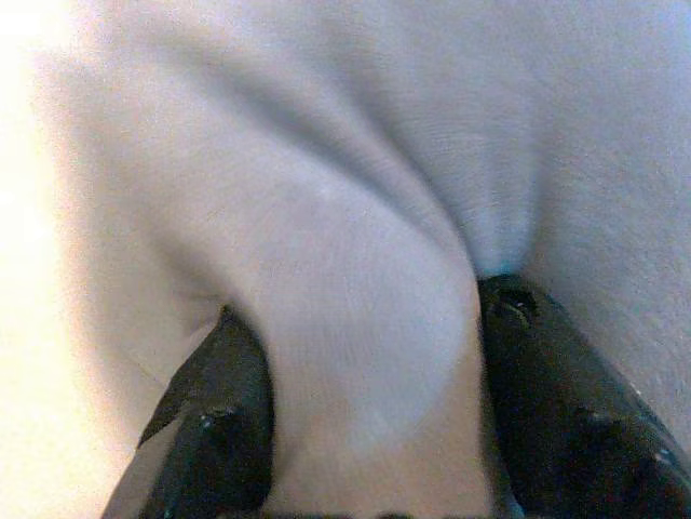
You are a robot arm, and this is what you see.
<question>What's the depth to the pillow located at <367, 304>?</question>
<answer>approx. 70 mm</answer>
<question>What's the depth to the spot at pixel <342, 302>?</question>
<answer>approx. 69 mm</answer>
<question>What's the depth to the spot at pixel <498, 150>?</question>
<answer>approx. 77 mm</answer>
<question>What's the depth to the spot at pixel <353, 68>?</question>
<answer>approx. 74 mm</answer>
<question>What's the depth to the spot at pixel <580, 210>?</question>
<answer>approx. 79 mm</answer>
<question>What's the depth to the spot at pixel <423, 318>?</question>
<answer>approx. 72 mm</answer>
